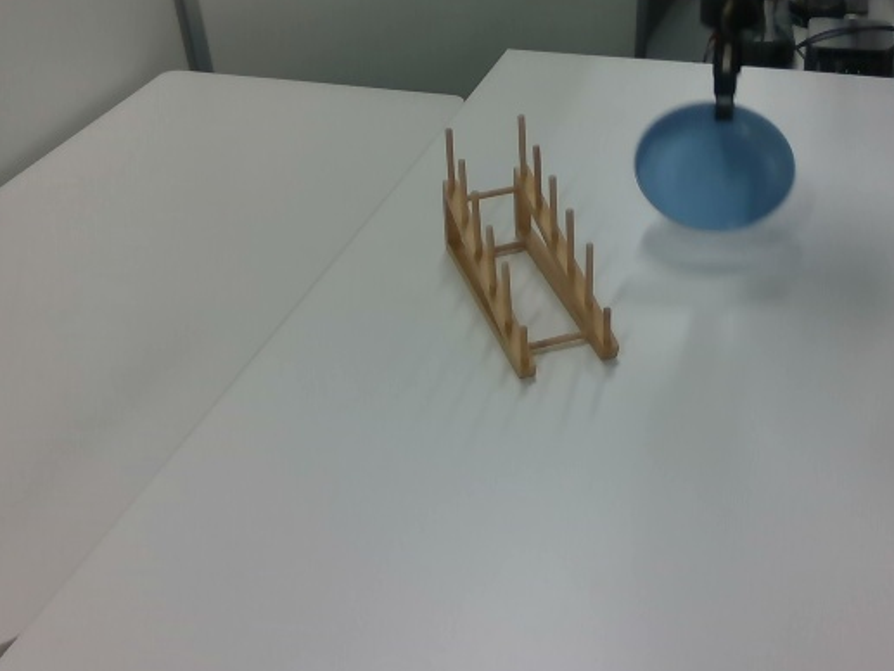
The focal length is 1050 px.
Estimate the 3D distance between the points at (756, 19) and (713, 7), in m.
0.056
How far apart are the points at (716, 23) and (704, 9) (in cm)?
2.3
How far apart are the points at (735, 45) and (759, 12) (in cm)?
4.7
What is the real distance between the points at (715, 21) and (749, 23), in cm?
4.1
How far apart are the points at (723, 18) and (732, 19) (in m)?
0.010
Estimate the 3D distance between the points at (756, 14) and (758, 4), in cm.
1.2
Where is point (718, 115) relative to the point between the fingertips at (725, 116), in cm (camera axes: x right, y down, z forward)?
-1.1, 0.0, -0.9
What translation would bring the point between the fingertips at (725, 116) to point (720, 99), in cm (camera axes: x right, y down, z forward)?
-1.5, -1.6, -3.0
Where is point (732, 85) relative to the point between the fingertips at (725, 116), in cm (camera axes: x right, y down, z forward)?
-1.2, -2.2, -7.7
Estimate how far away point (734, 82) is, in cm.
129.7
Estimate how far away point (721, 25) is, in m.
1.274
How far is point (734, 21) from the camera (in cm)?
126.7
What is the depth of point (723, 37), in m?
1.282
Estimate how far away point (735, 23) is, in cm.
126.9
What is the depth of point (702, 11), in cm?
128.8
